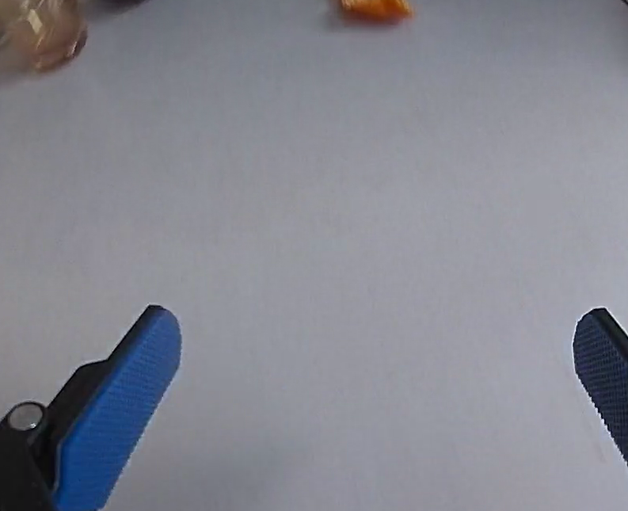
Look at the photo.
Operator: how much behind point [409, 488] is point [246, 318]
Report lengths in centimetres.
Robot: About 3.7 cm
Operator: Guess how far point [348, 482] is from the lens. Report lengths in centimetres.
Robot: About 17.5 cm
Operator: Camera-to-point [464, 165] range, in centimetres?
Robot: About 22.9 cm
